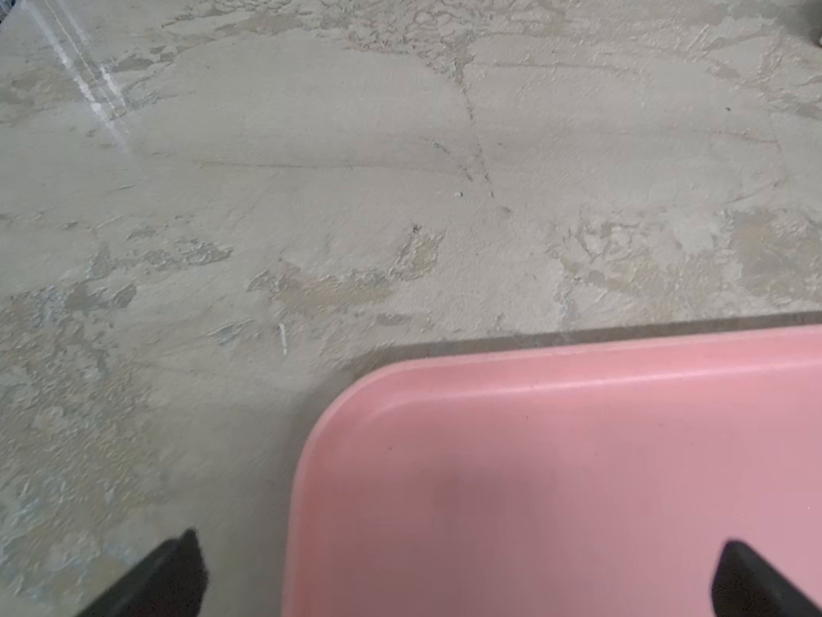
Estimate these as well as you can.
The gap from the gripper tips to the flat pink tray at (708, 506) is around 3.4 in.
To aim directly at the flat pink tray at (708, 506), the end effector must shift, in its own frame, down.
